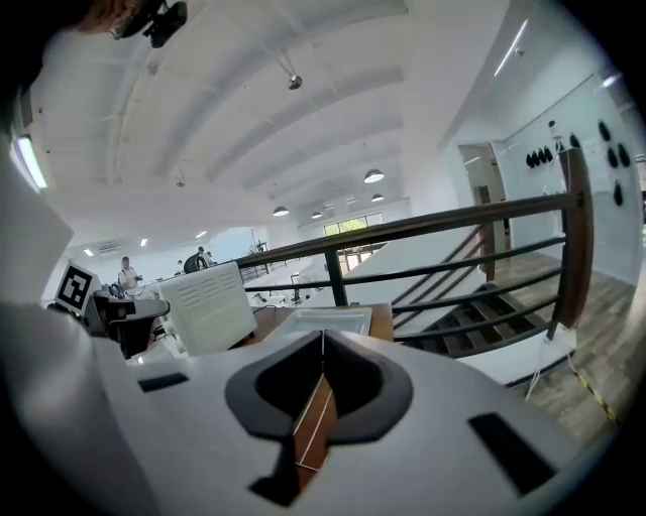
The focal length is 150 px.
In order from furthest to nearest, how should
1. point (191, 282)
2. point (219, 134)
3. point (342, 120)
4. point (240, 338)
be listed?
point (342, 120), point (219, 134), point (240, 338), point (191, 282)

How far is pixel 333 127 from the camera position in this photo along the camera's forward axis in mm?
2938

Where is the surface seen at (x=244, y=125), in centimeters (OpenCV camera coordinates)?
(-158.0, -265.0, 235.2)

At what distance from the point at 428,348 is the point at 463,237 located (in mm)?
1566

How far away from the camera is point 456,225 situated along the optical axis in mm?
507

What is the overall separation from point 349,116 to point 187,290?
4025mm

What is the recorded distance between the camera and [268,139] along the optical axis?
9.620ft

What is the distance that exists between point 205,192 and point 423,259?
225.55 inches

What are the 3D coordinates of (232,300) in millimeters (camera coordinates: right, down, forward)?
(-291, 151, 443)

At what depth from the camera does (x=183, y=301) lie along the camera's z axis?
1.012 feet

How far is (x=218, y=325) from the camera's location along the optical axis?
38.1 centimetres

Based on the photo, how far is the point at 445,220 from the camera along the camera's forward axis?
0.513 m

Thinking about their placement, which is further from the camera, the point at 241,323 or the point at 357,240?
the point at 357,240

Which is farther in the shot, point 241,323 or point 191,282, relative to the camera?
point 241,323

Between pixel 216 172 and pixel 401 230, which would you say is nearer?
pixel 401 230

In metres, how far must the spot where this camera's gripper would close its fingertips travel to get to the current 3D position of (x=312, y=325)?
0.440

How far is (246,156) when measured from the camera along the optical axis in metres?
3.282

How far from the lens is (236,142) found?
2.730 metres

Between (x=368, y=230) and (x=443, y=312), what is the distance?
82.91 inches

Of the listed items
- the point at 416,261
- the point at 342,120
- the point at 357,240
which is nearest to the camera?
the point at 357,240

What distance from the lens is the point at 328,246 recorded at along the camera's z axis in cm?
72.5

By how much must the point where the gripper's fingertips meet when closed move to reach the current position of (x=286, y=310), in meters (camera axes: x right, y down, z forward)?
(-0.161, 0.212, 0.574)

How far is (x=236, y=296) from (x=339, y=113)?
3826mm

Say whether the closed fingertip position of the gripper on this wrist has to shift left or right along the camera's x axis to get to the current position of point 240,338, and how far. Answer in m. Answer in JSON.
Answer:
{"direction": "left", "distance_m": 0.262}

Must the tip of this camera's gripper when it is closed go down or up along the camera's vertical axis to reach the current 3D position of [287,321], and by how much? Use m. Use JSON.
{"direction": "down", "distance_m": 0.197}

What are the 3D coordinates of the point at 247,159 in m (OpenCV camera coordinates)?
(-1.957, -2.511, 3.402)

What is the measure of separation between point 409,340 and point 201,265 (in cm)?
142.0
